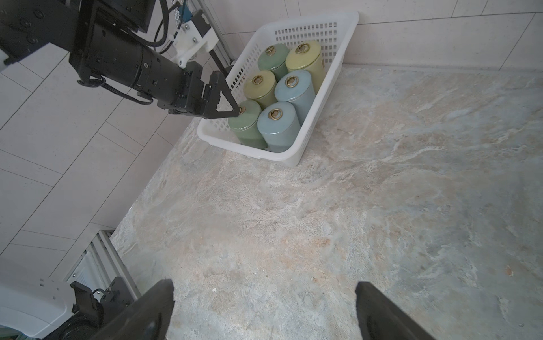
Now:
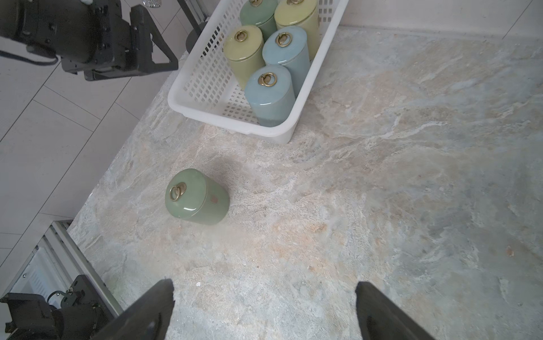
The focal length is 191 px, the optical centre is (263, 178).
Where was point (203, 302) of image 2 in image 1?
[217, 306]
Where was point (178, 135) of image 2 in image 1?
[204, 159]
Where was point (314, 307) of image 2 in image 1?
[317, 316]
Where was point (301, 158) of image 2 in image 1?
[308, 179]
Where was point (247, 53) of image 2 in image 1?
[263, 93]
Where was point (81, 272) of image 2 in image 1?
[118, 274]
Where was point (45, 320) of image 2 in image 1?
[92, 310]
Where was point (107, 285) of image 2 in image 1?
[138, 286]
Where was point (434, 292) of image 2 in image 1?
[432, 309]
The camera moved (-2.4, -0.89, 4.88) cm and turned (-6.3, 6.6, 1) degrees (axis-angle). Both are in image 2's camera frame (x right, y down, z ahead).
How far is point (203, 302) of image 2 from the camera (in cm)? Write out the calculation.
Same point in image 1: (217, 306)
Lens distortion: small, but non-square pixels can throw off triangulation
Estimated depth ≈ 33.9 cm
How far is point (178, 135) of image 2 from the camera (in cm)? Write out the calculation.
Same point in image 1: (204, 159)
Lens distortion: small
With the camera's turn undone = (204, 159) rotated by (6.3, -6.6, -1) degrees = (177, 137)
Disparity in y = 137 − 135 = 2 px, too small to triangulate
Estimated depth ≈ 49.7 cm
